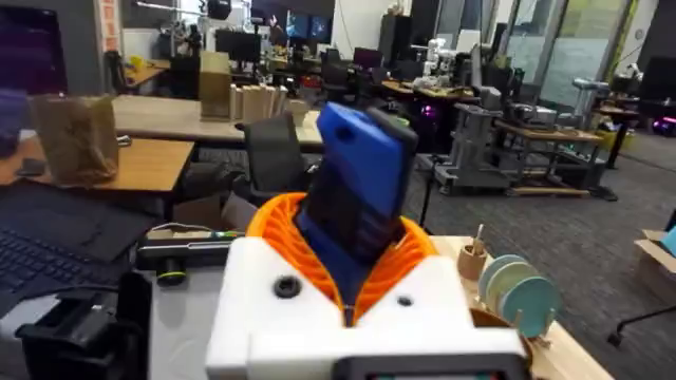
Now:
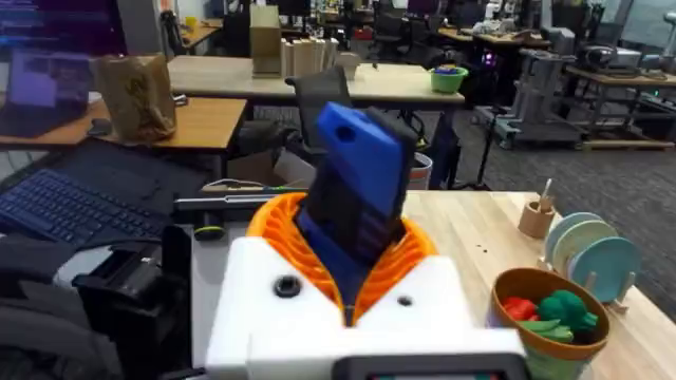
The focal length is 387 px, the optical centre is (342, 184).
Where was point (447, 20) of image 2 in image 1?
[389, 74]
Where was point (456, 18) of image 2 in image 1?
[398, 72]
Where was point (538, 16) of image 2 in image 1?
[469, 75]
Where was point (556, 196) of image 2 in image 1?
[490, 239]
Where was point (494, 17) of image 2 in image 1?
[432, 74]
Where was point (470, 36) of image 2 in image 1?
[411, 89]
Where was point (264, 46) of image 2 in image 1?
[213, 91]
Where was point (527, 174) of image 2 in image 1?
[464, 218]
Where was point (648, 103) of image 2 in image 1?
[565, 155]
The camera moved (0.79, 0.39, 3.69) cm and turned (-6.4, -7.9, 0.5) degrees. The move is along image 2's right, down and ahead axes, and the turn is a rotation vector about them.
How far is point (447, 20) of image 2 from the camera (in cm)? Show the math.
In image 1: (389, 74)
Lens distortion: small
Corrected for the turn = (389, 74) rotated by (6.4, 7.9, -0.5) degrees = (446, 21)
Shift in x = 446 − 447 = -1 px, too small to triangulate
Depth by eye ≈ 549.5 cm
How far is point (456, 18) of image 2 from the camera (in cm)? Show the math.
In image 1: (398, 72)
Lens distortion: small
Corrected for the turn = (398, 72) rotated by (6.4, 7.9, -0.5) degrees = (456, 18)
Shift in x = 456 − 456 = 0 px, too small to triangulate
Depth by eye ≈ 538.0 cm
